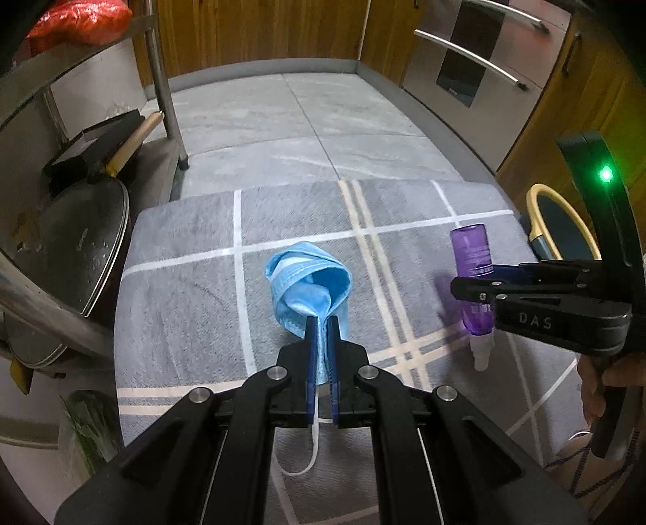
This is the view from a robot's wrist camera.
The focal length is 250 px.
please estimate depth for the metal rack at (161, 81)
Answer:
359 mm
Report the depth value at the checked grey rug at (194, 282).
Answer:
196 mm
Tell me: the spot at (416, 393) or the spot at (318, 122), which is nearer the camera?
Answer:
the spot at (416, 393)
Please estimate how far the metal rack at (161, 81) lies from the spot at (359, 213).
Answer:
554 mm
